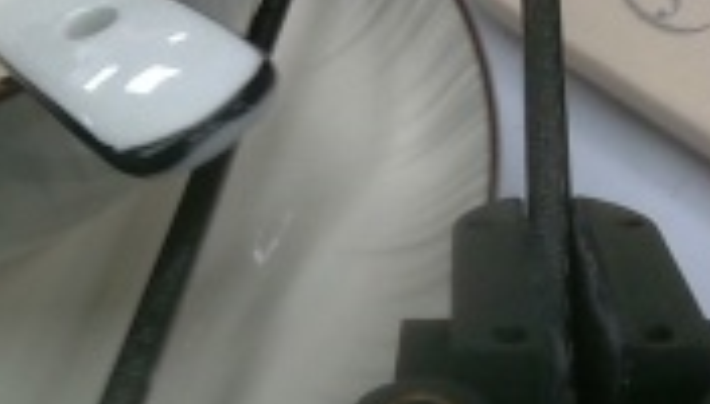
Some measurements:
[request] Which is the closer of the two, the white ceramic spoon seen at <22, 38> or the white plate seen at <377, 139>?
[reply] The white ceramic spoon.
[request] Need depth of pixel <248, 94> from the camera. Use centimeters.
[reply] 8.2 cm.
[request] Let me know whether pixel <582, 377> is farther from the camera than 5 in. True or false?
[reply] False.
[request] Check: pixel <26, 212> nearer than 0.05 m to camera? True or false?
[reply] False.
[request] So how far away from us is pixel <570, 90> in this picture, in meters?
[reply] 0.194 m.
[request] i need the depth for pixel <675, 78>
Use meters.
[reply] 0.194 m.
